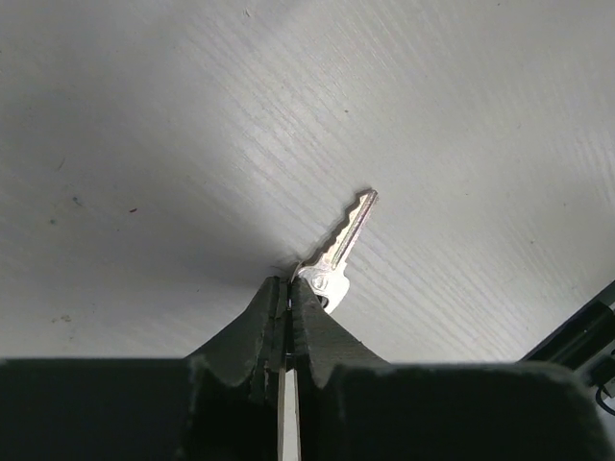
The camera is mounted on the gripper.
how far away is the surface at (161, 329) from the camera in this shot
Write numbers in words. Six inches.
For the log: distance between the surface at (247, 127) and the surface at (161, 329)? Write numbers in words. Three inches.
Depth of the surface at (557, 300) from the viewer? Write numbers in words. Nine inches.
